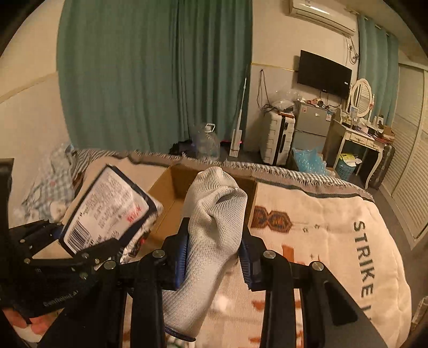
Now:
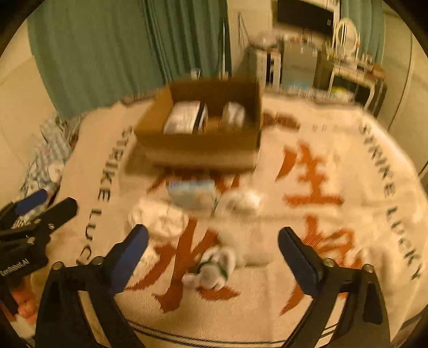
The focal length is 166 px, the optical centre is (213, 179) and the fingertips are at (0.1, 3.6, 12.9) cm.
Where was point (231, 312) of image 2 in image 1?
out of view
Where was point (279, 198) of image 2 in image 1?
[248, 303]
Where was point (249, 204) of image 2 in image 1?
[217, 306]
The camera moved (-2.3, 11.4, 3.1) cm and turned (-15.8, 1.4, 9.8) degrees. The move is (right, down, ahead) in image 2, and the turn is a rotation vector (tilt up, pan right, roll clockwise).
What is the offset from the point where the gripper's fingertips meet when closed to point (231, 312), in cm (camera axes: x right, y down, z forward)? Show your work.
Same point in image 1: out of view, so can't triangulate
Estimated depth ≈ 16.7 cm
Right of the camera ≈ 2.4 cm
Down from the camera ≈ 17.7 cm
Offset = (right, down, depth) - fingertips = (2.4, 17.7, 16.7) - (0.1, 3.6, 12.9) = (2.3, 14.1, 3.8) cm
Between the fingers? no
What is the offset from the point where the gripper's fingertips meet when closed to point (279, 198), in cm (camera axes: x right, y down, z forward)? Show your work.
Same point in image 1: (248, 303)
Lens distortion: too large to triangulate
Estimated depth ≈ 27.3 cm
Right of the camera ≈ 11.5 cm
Down from the camera ≈ 3.3 cm
Offset = (right, down, depth) - fingertips = (11.5, 3.3, 27.3) - (0.1, 3.6, 12.9) = (11.4, -0.3, 14.4) cm
Between the fingers? no
